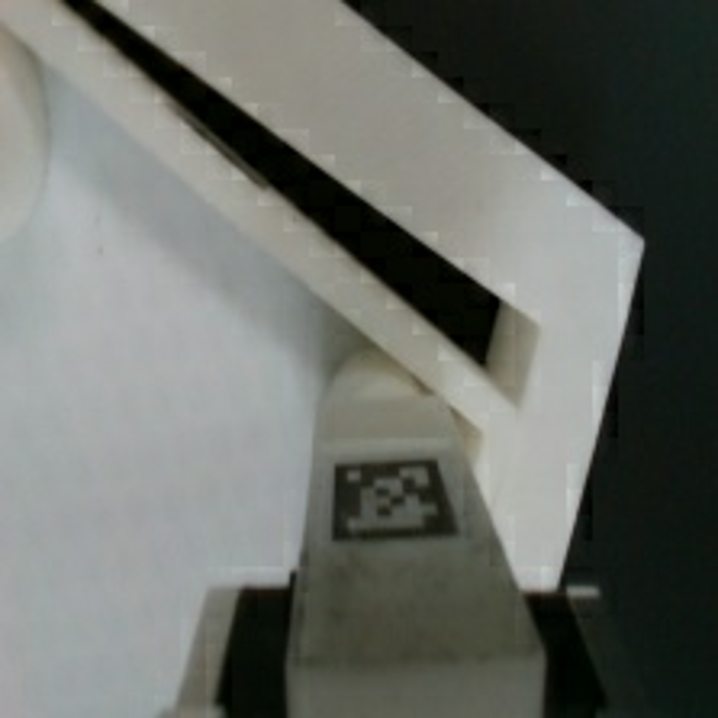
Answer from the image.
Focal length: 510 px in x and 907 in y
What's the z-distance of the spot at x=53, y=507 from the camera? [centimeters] 14.5cm
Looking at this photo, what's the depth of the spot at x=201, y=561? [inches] 5.9in
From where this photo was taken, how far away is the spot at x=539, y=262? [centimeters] 11.9cm
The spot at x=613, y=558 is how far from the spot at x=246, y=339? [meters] 0.119m
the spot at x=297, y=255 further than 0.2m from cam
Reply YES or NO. NO
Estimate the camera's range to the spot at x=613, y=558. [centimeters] 15.9cm
